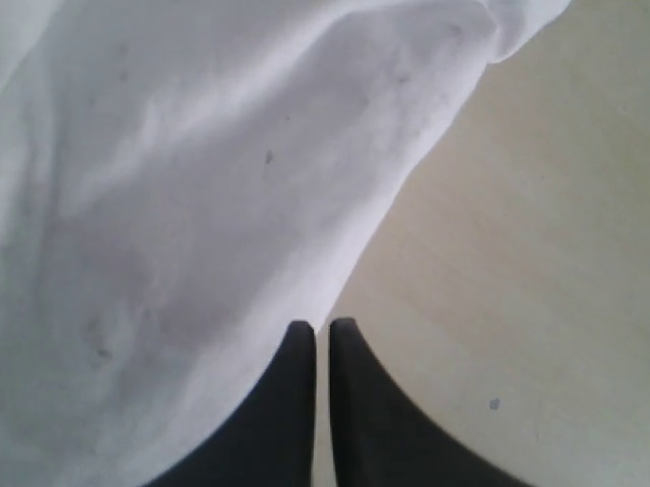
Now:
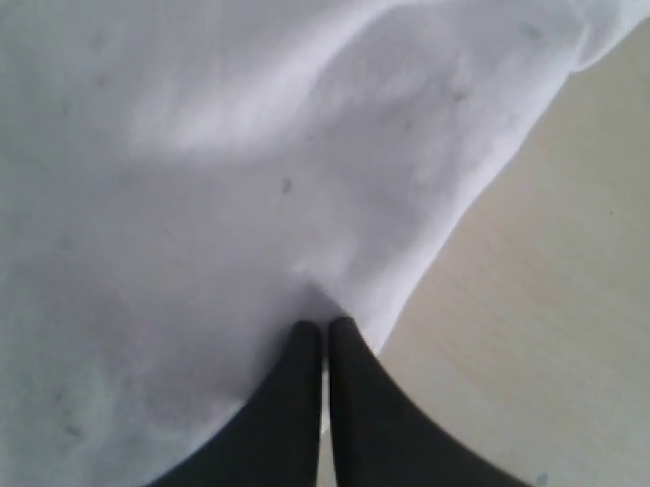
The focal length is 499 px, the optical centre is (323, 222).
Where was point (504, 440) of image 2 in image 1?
[457, 371]
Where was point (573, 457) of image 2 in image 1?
[520, 384]
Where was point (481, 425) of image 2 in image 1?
[437, 358]
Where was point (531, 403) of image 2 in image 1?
[480, 337]
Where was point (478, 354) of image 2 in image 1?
[431, 295]
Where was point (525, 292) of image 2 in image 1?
[470, 239]
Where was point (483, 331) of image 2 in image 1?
[435, 274]
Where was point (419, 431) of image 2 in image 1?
on the gripper
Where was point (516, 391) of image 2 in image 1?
[466, 326]
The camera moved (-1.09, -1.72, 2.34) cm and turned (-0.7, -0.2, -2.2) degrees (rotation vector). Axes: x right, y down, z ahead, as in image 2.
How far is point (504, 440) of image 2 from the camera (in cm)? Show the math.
In image 1: (457, 371)
Lens distortion: small
With the camera's turn undone = (457, 371) rotated by (0.7, 0.2, 2.2) degrees = (453, 370)
Shift in y = 370 − 440 = -70 px
Pixels from centre = 370 − 222 = 148 px
Depth = (focal length × move down − pixels from centre × move ahead) ÷ shift = (499 × (-1.72) − 148 × 2.34) ÷ (-70) = (-858.28 − 346.32) ÷ (-70) = -1204.6 ÷ (-70) = 17.2 cm
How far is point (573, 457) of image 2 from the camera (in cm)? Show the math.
In image 1: (520, 384)
Lens distortion: small
With the camera's turn undone = (520, 384) rotated by (0.7, 0.2, 2.2) degrees = (515, 385)
Shift in y = 385 − 457 = -72 px
Pixels from centre = 385 − 222 = 163 px
Depth = (focal length × move down − pixels from centre × move ahead) ÷ shift = (499 × (-1.72) − 163 × 2.34) ÷ (-72) = (-858.28 − 381.42) ÷ (-72) = -1239.7 ÷ (-72) = 17.2 cm
